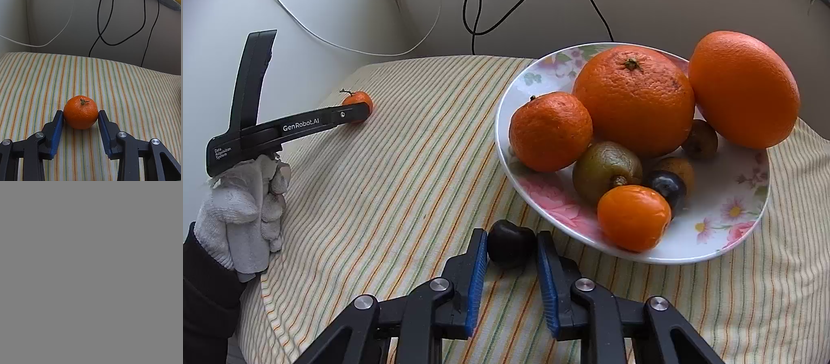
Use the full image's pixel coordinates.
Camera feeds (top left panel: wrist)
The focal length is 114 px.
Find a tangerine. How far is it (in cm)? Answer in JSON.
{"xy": [81, 112], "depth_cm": 10.5}
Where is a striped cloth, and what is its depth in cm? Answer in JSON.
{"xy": [18, 90], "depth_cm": 14.0}
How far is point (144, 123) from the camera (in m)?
0.132
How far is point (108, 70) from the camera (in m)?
0.190
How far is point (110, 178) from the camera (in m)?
0.085
